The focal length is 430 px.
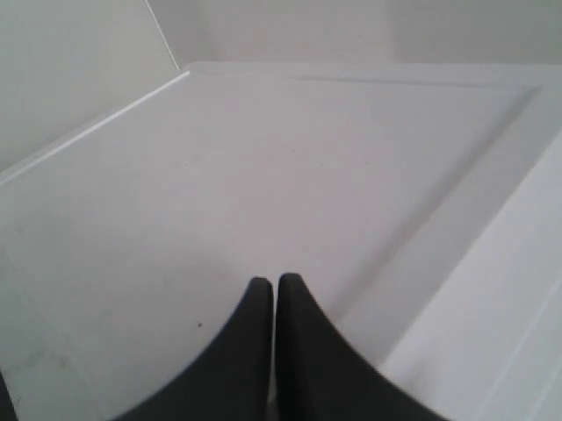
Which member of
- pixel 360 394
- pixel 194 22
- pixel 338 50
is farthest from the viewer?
pixel 194 22

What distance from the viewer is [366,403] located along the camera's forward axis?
0.06 meters

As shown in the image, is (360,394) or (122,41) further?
(122,41)

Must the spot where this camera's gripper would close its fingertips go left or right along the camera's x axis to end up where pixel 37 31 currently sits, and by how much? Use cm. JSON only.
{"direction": "left", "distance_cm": 38.9}

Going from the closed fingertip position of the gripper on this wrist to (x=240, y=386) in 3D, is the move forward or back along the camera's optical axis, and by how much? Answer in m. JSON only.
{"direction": "back", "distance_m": 0.053}

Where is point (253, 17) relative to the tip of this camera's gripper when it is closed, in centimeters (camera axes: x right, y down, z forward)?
(-4.2, -31.0, 57.4)

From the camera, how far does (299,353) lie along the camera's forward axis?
80 millimetres

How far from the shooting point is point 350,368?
0.07 meters

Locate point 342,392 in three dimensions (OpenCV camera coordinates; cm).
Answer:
(0.9, 3.1, 6.7)

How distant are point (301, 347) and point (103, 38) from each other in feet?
2.73

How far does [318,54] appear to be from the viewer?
0.64 metres

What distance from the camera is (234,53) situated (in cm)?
79.6

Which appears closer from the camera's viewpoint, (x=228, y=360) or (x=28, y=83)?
(x=228, y=360)

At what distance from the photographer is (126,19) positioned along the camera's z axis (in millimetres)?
818

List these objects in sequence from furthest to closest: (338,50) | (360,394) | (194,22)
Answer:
(194,22) > (338,50) > (360,394)

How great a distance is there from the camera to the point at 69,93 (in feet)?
2.47

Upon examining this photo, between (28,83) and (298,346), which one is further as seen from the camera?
(28,83)

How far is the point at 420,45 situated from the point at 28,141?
62.2 centimetres

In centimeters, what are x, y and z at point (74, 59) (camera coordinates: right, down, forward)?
(-35.4, -22.7, 75.1)

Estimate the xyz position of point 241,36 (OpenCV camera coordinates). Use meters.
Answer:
(-0.066, -0.267, 0.747)

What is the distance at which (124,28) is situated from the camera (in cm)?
81.6

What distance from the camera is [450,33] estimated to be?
475 millimetres

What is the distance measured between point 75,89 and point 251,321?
78.2 cm

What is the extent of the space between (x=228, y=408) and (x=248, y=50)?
29.47 inches

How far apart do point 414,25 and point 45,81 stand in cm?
58.5

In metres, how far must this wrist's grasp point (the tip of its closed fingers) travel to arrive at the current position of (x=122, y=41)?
0.82
